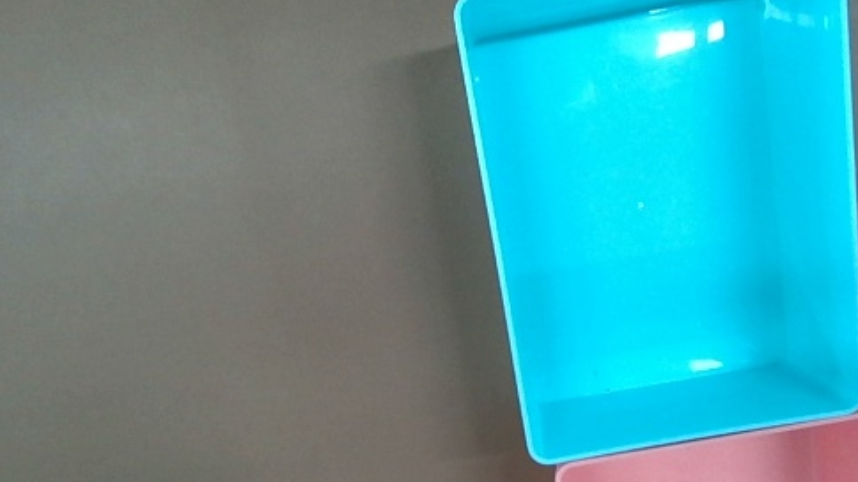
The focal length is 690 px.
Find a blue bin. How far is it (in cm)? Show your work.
Position in the image: (660, 100)
Edges: (491, 226), (853, 164)
Size in the image = sqrt((853 - 491)^2 + (226 - 164)^2) = 367 px
Actual size ≈ 25.5 cm
Depth = focal length * actual size / size in the image = 690 * 25.5 / 367 = 47.9 cm
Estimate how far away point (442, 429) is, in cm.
59.0
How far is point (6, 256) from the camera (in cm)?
56.2
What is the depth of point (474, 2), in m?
0.42
